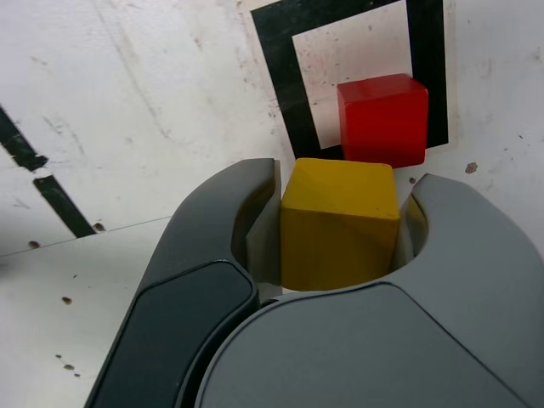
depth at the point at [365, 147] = 17.2 centimeters.
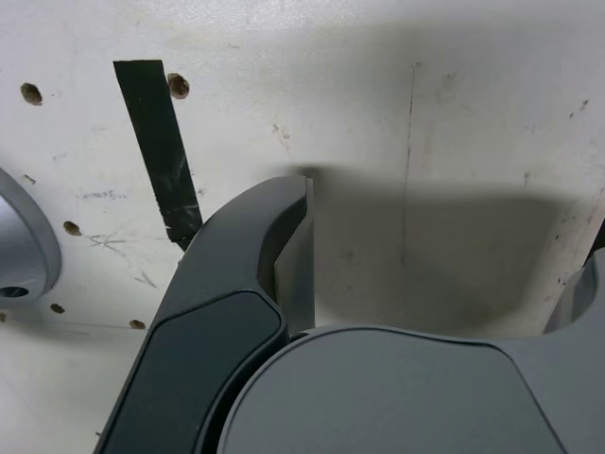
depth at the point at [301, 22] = 12.0 centimeters.
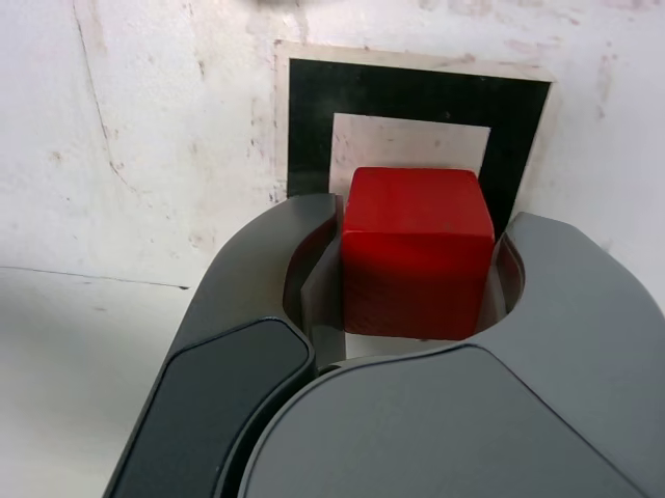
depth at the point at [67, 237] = 19.6 centimeters.
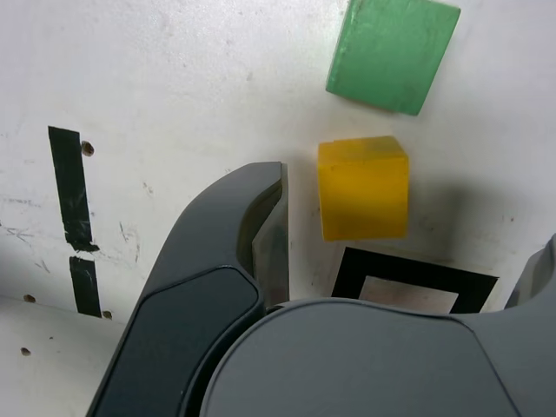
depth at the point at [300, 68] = 16.9 centimeters.
